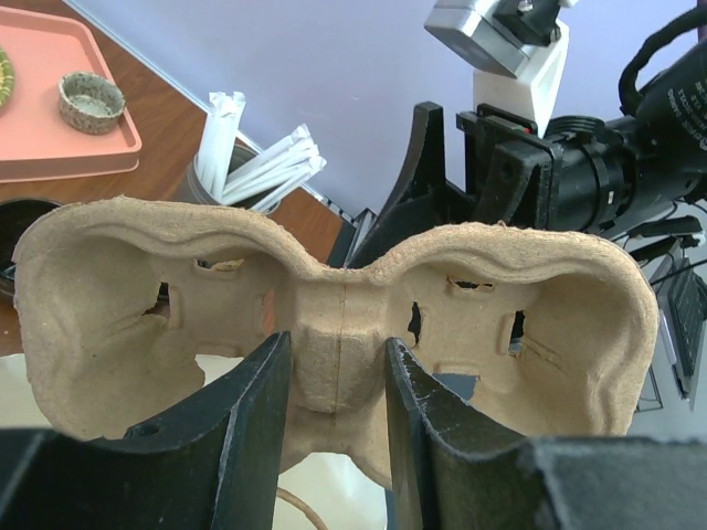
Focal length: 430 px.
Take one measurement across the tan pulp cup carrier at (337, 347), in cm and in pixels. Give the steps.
Physical size ~ 20.7 cm
Endpoints: (22, 325), (645, 370)
Size in pixels = sqrt((645 - 22)**2 + (370 - 325)**2) = 625 px
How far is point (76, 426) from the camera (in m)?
0.149
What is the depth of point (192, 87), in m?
0.778
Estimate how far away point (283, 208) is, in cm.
74.0
